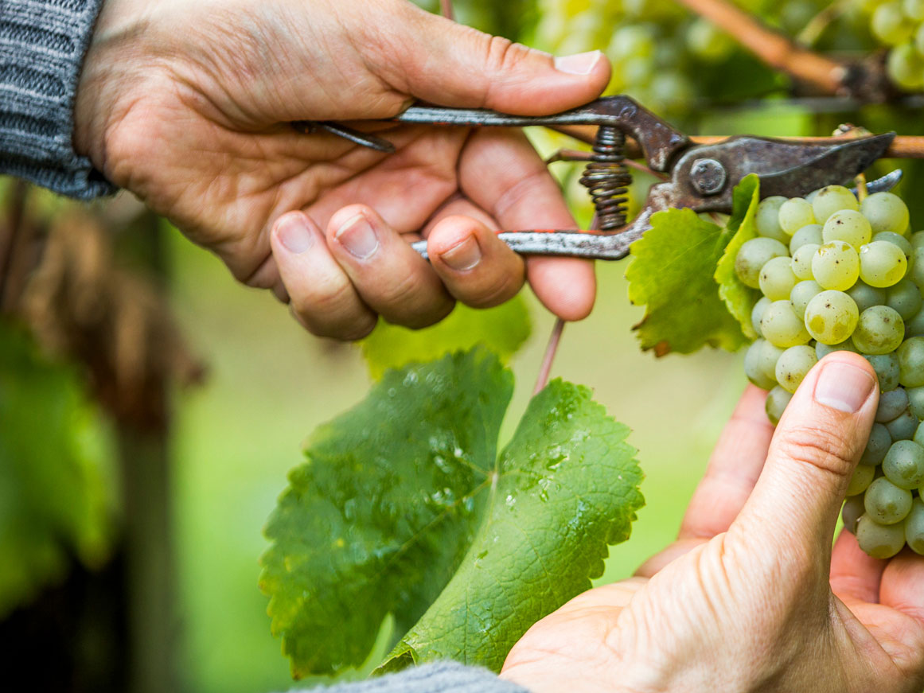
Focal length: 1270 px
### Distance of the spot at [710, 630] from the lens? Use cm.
Around 34.0 cm.

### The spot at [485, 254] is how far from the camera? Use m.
It's about 0.429 m away.

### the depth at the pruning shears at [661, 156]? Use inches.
About 16.0 in from the camera.

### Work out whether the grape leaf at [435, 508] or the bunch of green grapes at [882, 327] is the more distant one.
I think the grape leaf.

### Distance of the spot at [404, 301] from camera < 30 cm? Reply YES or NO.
NO

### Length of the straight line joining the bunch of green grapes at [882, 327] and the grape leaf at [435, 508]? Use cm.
It's about 15.9 cm.

